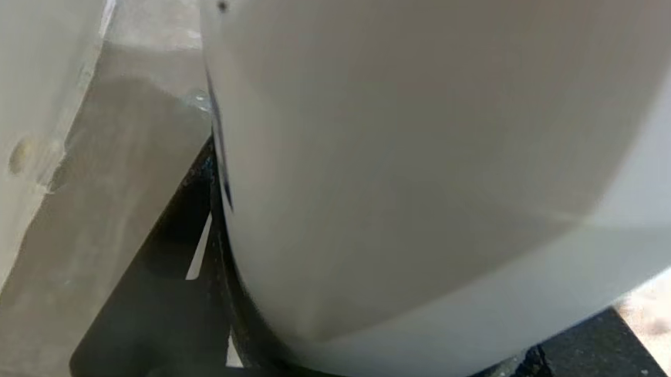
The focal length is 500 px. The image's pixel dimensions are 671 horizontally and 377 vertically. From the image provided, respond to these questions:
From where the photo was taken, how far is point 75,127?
0.872ft

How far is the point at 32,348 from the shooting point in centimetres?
23.6

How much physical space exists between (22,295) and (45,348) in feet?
0.09

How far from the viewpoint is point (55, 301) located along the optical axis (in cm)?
24.4

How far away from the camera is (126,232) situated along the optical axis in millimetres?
262

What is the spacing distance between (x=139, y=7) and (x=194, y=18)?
0.112 feet

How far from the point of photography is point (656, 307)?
0.29 m

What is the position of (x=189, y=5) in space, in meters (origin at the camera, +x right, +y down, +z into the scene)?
(-0.093, -0.116, 0.301)

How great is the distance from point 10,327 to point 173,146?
0.400ft

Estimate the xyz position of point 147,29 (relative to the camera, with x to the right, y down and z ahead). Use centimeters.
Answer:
(-11.6, -9.8, 29.3)

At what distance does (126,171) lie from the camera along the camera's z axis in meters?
0.27

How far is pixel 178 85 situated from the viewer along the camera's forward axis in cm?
29.0

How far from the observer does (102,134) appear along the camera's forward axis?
270 mm

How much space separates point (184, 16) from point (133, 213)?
0.13 meters

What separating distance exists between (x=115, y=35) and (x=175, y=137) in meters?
0.07

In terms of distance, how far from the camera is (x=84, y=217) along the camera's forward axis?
10.14 inches

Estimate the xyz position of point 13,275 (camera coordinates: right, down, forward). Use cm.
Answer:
(-16.2, 4.4, 23.9)
